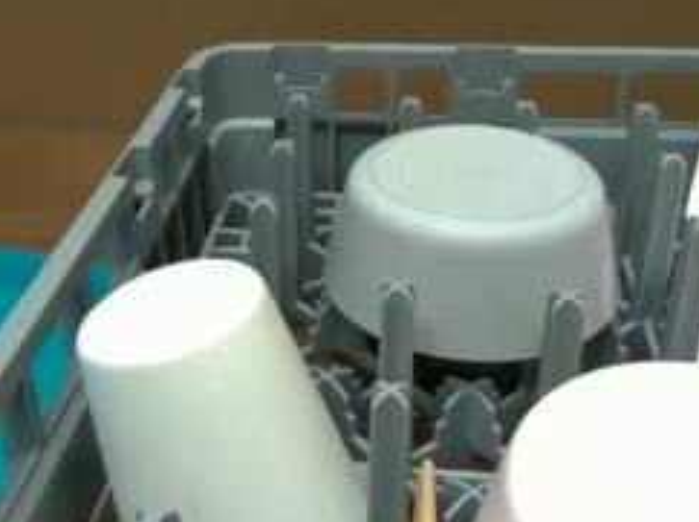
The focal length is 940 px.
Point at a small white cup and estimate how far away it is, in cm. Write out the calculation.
Location: (226, 451)
Edges: (113, 489), (316, 391)
Size in the image = √((316 - 113)² + (489 - 391)²) = 225 px
Actual size ≈ 6.2 cm
Distance = focal length × actual size / size in the image = 940 × 6.2 / 225 = 25.9 cm
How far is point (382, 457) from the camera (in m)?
0.259
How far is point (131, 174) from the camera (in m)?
0.377
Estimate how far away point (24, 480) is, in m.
0.270
